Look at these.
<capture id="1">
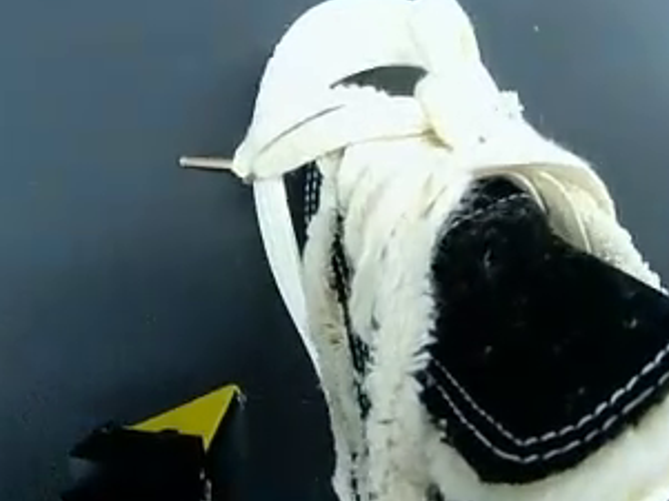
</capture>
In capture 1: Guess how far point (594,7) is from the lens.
That's 23.5 centimetres.

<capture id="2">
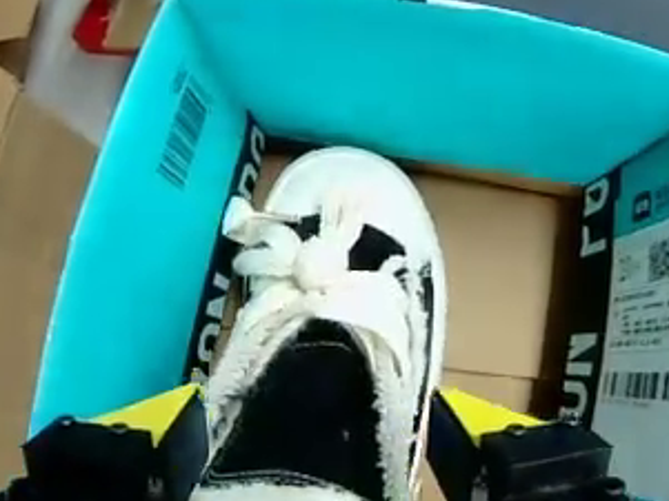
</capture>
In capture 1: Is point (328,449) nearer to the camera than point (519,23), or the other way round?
Closer: point (328,449)

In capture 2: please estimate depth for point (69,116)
Estimated at 112.9 centimetres.

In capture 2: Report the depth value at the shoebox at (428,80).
About 17.9 centimetres from the camera.

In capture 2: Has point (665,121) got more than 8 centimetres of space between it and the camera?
yep

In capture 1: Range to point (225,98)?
Looks like 17.7 centimetres.

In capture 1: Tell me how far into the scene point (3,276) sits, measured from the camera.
Its depth is about 14.7 centimetres.

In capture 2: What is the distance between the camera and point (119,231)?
Maybe 14.2 centimetres.

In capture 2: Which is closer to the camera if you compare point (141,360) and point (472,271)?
point (141,360)

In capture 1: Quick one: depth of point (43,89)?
I'd estimate 16.4 centimetres.

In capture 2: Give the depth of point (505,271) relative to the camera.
About 25.2 centimetres.

